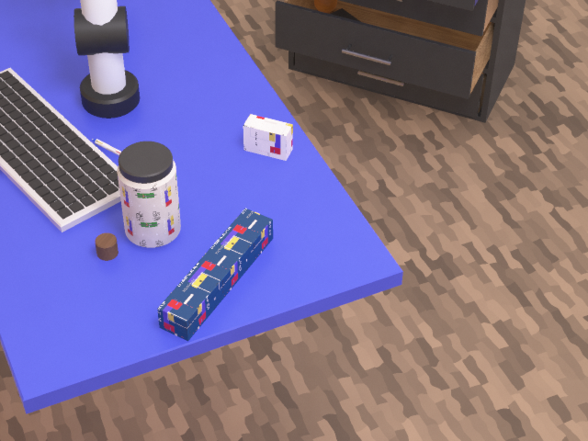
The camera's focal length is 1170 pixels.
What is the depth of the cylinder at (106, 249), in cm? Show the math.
Physical size ≈ 3.6 cm
Edge pixels: (104, 234), (108, 260)
Size in pixels = sqrt((108 - 104)^2 + (260 - 234)^2) = 26 px
Depth = focal length * physical size / size in pixels = 1170 * 3.6 / 26 = 162.0 cm
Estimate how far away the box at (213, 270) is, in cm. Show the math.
Physical size ≈ 5.4 cm
Edge pixels: (200, 260), (232, 286)
Size in pixels = sqrt((232 - 200)^2 + (286 - 260)^2) = 41 px
Depth = focal length * physical size / size in pixels = 1170 * 5.4 / 41 = 154.1 cm
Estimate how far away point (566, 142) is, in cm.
310.9
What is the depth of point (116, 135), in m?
1.762
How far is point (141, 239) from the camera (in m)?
1.579
